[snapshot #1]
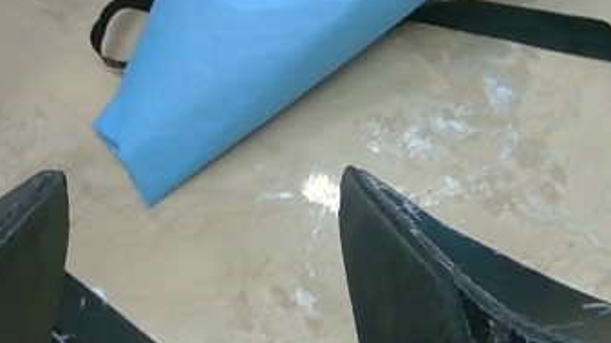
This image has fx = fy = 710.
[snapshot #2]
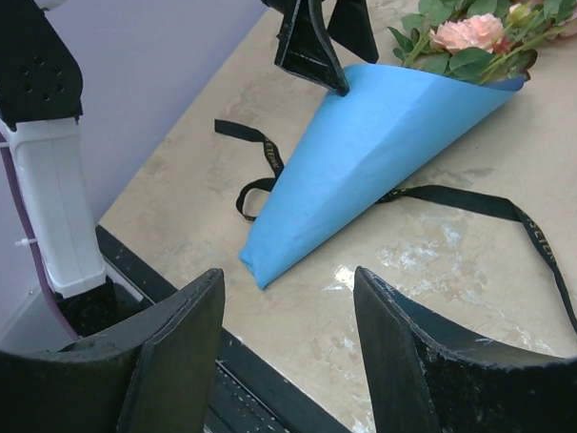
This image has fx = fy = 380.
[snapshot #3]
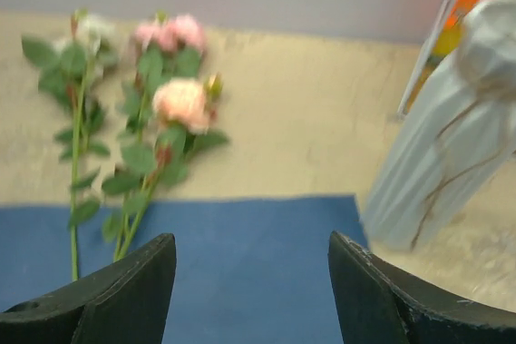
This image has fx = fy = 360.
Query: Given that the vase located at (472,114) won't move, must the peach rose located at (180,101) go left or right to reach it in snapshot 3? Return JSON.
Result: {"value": "right"}
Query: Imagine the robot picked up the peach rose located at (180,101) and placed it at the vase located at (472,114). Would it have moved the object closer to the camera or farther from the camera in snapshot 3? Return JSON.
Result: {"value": "closer"}
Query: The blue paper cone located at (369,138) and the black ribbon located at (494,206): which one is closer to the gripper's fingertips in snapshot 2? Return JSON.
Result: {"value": "blue paper cone"}
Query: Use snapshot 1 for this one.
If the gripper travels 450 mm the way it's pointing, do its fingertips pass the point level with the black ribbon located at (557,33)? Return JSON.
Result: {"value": true}
